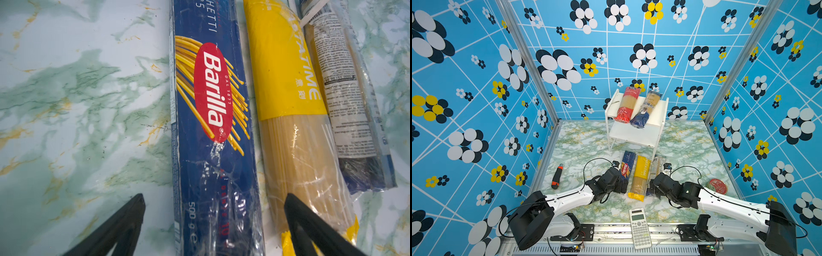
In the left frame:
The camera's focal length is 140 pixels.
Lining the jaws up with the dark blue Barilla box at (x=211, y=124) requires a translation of 0.0 in to the left and 1.4 in up.
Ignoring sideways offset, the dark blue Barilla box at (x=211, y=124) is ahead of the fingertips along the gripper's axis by 1.4 in.
